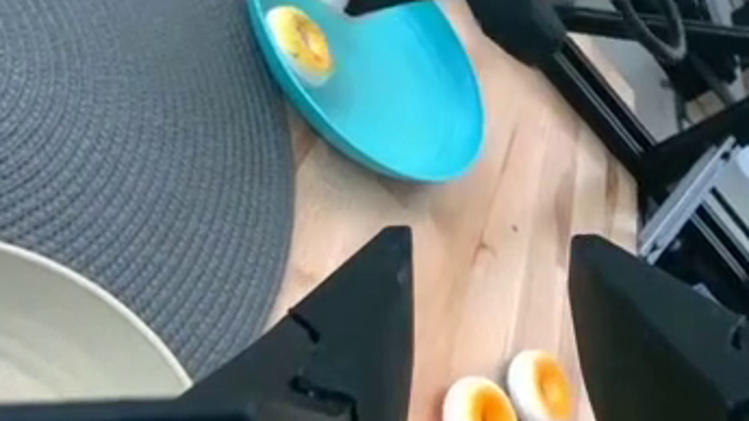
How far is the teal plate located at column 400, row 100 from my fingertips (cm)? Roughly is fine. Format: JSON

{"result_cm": 37}

